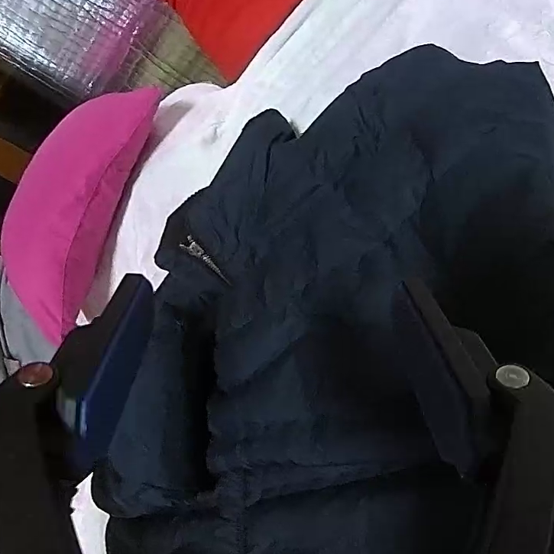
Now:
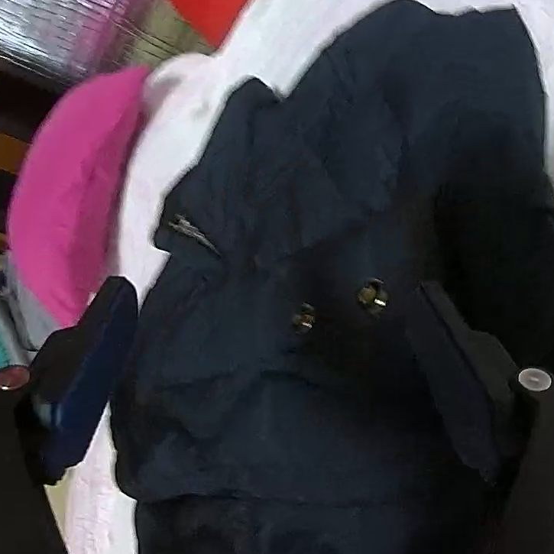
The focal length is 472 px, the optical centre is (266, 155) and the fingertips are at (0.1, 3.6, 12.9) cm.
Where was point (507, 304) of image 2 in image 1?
[516, 331]
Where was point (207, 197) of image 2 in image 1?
[219, 222]
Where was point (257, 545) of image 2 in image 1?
out of view
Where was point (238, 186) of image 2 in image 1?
[252, 214]
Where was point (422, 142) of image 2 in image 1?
[446, 183]
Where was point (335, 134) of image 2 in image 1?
[359, 170]
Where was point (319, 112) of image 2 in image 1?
[343, 148]
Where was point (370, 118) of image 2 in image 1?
[397, 157]
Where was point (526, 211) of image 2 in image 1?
[543, 246]
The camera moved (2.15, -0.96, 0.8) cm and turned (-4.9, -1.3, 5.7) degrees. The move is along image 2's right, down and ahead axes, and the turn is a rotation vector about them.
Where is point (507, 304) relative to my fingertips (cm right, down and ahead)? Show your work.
Same point in image 1: (516, 331)
Lens distortion: too large to triangulate
Estimated depth ≈ 14.4 cm
Right of the camera ≈ 8.5 cm
Down from the camera ≈ 5.2 cm
From the fingertips = (right, down, depth) - fingertips = (8.5, 5.2, 14.4) - (0.1, 3.6, 12.9) = (8.4, 1.6, 1.5) cm
Would closing now pinch that exact spot? no
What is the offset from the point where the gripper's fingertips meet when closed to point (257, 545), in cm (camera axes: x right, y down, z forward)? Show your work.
Same point in image 1: out of view, so can't triangulate
Estimated depth ≈ 21.4 cm
Right of the camera ≈ -0.6 cm
Down from the camera ≈ 23.8 cm
From the fingertips = (right, down, depth) - fingertips = (-0.6, 23.8, 21.4) - (0.1, 3.6, 12.9) = (-0.7, 20.2, 8.5) cm
Would closing now pinch that exact spot? no
